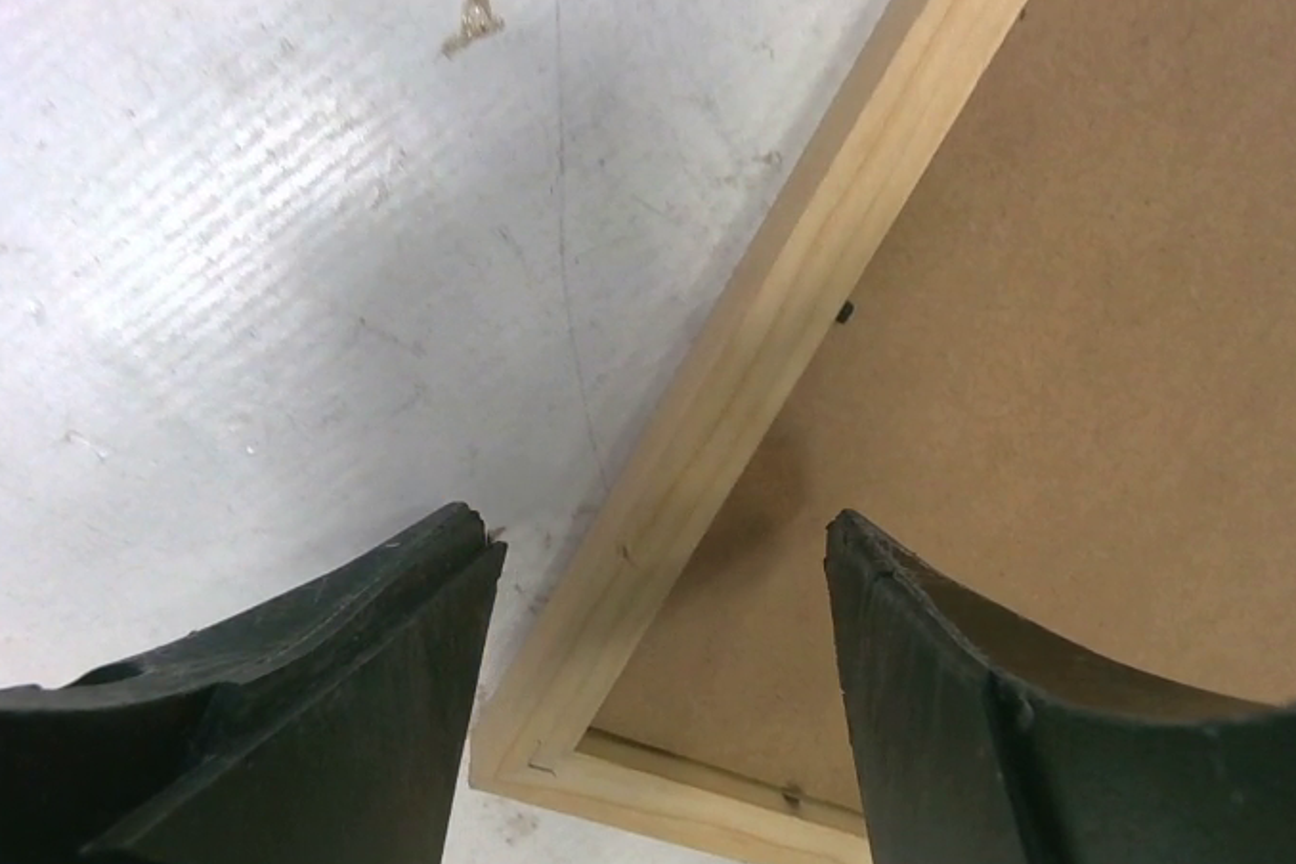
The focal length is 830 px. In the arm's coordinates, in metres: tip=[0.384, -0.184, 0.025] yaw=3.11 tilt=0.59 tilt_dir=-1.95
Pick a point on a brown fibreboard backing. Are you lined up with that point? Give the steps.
Brown fibreboard backing: pixel (1144, 398)
Going straight down, the gripper lands at: (651, 517)
Error right in the image ≈ 0.108 m
Error up in the image ≈ 0.014 m
Image right, in the arm's axes = (cos(yaw), sin(yaw)) = (cos(3.11), sin(3.11)) = (-1.000, 0.032)
Image up, in the arm's axes = (-sin(yaw), cos(yaw)) = (-0.032, -1.000)
Move = error right × image right + error up × image up = 0.108 × (-1.000, 0.032) + 0.014 × (-0.032, -1.000) = (-0.108, -0.011) m
Goal = tip + move = (0.384, -0.184) + (-0.108, -0.011) = (0.276, -0.195) m
Length of the move = √((-0.108)² + (-0.011)²) = 0.109 m
Lined up (within 0.02 m)? 0.109 ≥ 0.02, so no
